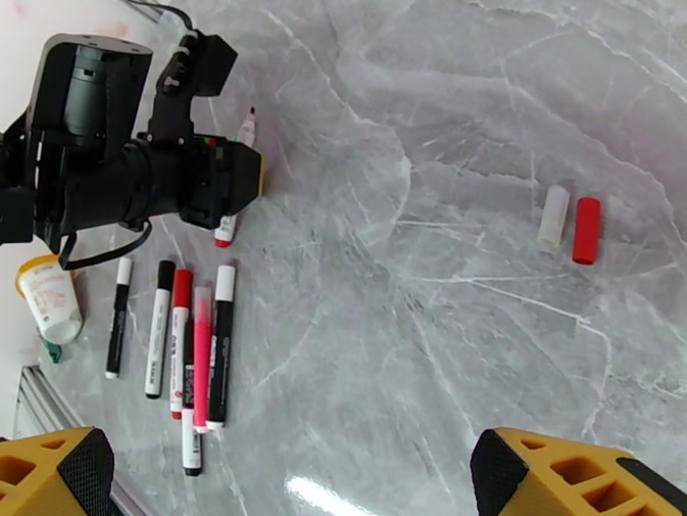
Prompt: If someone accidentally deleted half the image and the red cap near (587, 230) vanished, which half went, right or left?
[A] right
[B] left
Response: [A]

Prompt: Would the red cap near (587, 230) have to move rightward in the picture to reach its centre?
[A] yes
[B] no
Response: [B]

